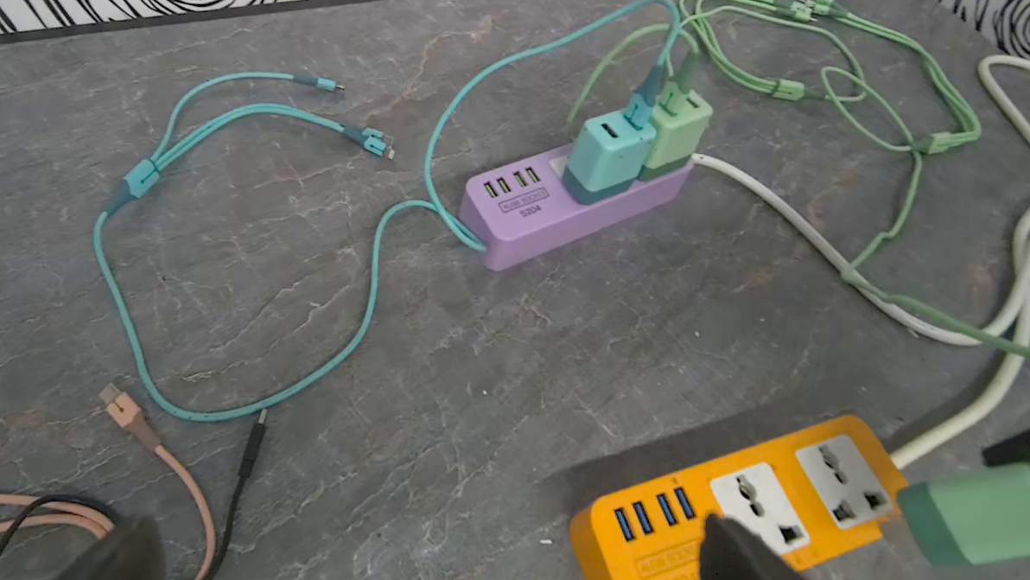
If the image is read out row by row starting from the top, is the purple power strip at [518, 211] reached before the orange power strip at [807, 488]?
yes
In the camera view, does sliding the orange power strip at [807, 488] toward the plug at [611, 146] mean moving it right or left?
left
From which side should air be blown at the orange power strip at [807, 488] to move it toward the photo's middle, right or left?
right
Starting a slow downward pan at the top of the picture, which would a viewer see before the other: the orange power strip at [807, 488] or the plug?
the plug
